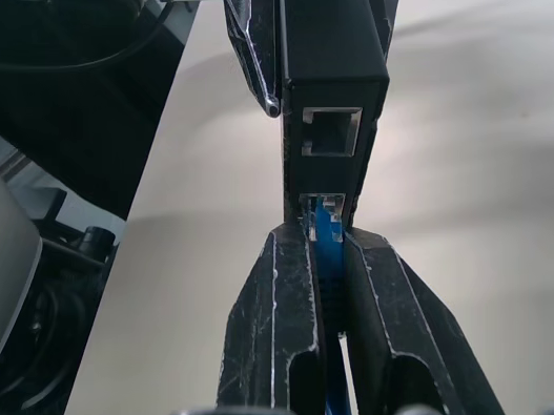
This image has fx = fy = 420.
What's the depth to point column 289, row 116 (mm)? about 81 mm
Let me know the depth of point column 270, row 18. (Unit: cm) about 9.2 cm
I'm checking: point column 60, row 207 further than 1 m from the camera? no
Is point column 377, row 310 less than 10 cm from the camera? yes
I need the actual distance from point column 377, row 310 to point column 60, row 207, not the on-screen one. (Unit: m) about 0.652 m
